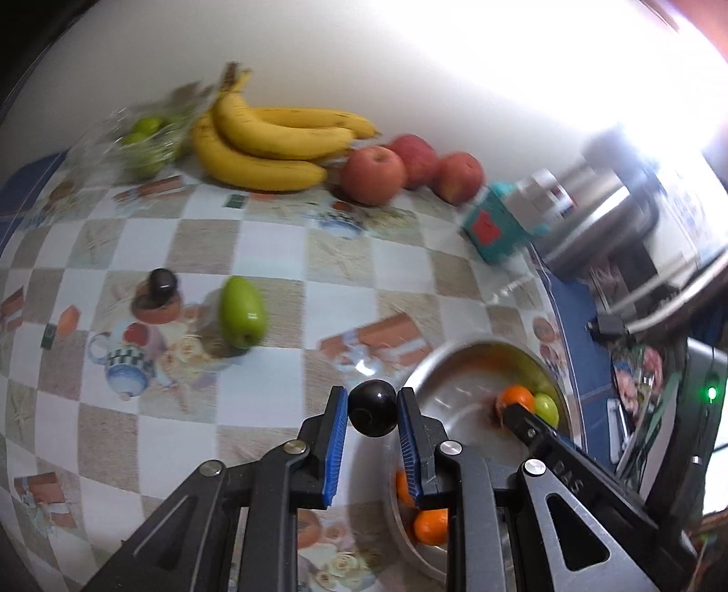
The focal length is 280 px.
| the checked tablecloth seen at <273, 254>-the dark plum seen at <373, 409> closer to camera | dark plum |
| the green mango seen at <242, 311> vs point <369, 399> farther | green mango seen at <242, 311> |
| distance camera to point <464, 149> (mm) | 373 |
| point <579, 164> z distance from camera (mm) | 380 |
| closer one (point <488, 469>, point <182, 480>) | point <488, 469> |
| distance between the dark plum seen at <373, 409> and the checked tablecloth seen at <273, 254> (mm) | 179 |
